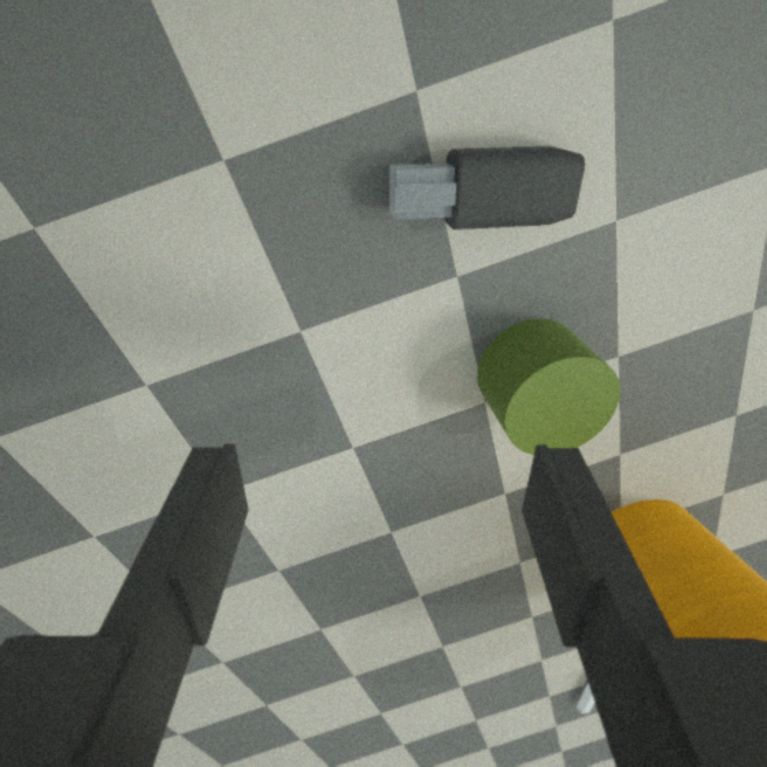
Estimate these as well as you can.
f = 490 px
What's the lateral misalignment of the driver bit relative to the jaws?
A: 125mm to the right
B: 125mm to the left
A
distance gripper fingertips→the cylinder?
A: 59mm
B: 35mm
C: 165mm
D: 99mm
A
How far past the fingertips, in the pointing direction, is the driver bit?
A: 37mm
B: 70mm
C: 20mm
B
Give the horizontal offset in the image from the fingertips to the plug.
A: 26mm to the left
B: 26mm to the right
B
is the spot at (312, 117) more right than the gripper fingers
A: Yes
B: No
B
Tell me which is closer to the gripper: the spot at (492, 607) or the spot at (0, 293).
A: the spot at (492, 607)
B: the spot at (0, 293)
B
